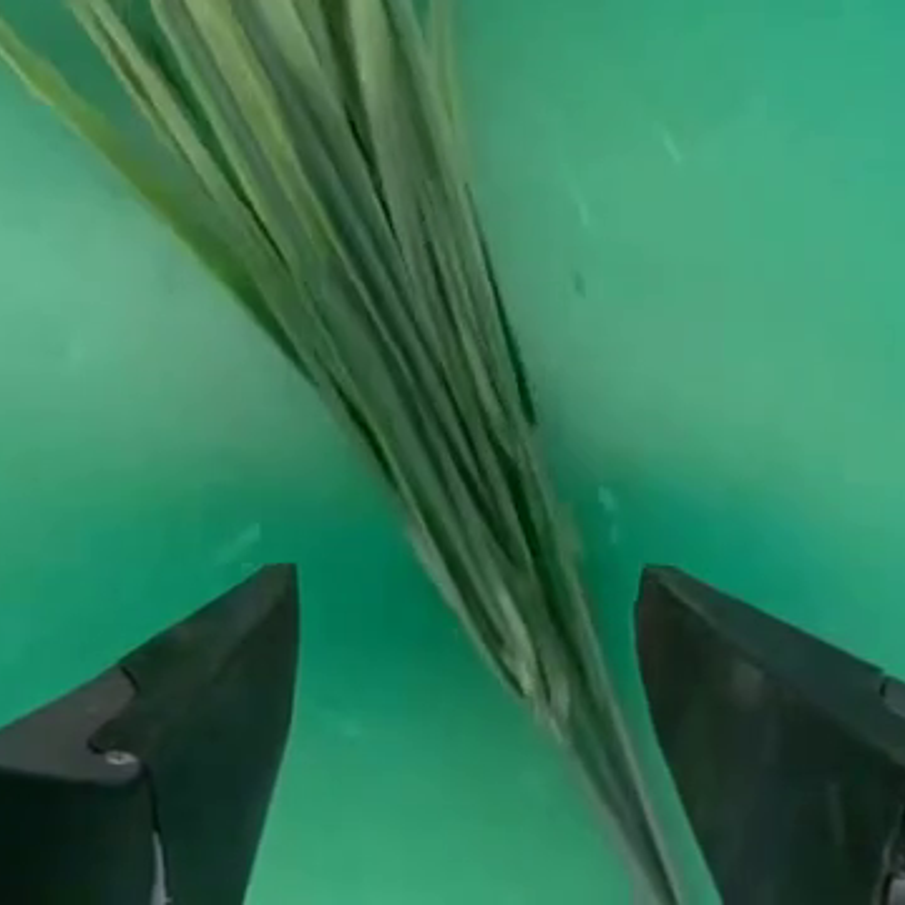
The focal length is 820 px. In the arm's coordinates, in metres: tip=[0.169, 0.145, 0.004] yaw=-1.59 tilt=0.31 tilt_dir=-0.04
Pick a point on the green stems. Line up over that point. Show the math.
Green stems: pixel (388, 378)
Where the gripper would land: (438, 589)
Gap right in the picture ≈ -0.008 m
Gap up in the picture ≈ 0.031 m
Picture right, in the arm's axes = (cos(yaw), sin(yaw)) = (cos(-1.59), sin(-1.59)) = (-0.019, -1.000)
Picture up, in the arm's axes = (-sin(yaw), cos(yaw)) = (1.000, -0.019)
Move = gap right * picture right + gap up * picture up = -0.008 * (-0.019, -1.000) + 0.031 * (1.000, -0.019) = (0.031, 0.007) m
Target = tip + move = (0.169, 0.145) + (0.031, 0.007) = (0.200, 0.152) m
Distance to move = sqrt(0.031^2 + 0.007^2) = 0.032 m
Lined up already (within 0.02 m)? 0.032 >= 0.02, so no
